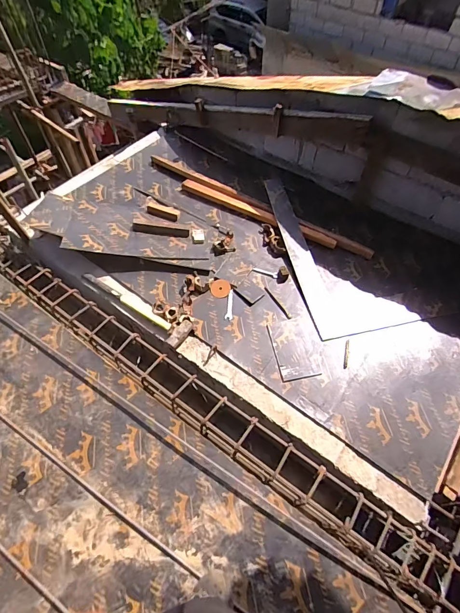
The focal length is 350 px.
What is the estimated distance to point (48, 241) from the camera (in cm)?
184.4

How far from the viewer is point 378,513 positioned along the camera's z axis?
1.255 m

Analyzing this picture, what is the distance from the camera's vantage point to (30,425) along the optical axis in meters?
1.417

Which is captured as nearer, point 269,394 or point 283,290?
point 269,394

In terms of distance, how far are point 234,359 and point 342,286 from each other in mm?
736

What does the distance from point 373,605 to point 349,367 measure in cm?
83.5

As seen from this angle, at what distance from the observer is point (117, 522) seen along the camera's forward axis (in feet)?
4.057

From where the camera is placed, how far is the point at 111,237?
1.888 meters

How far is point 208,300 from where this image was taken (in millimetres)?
1774

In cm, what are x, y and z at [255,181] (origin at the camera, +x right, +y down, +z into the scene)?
(17.3, -85.2, 238.6)

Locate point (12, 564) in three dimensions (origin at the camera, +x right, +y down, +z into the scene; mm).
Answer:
(-722, 858, 1161)

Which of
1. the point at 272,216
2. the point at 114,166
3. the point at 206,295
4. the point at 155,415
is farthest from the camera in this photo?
the point at 114,166

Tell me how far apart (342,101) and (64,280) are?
1778 millimetres

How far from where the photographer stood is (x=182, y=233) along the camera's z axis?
1.998 metres

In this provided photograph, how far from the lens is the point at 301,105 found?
81.71 inches

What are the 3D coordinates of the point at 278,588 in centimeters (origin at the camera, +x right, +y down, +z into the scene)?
(15.9, 91.4, 113.2)

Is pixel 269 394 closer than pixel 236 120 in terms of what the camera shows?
Yes

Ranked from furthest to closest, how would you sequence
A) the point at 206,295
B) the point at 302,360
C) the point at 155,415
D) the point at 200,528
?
1. the point at 206,295
2. the point at 302,360
3. the point at 155,415
4. the point at 200,528

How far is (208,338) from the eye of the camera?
1.660 meters

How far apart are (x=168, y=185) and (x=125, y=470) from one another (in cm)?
171.4

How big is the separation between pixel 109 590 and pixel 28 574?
278mm

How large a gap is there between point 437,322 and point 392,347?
28.2 cm
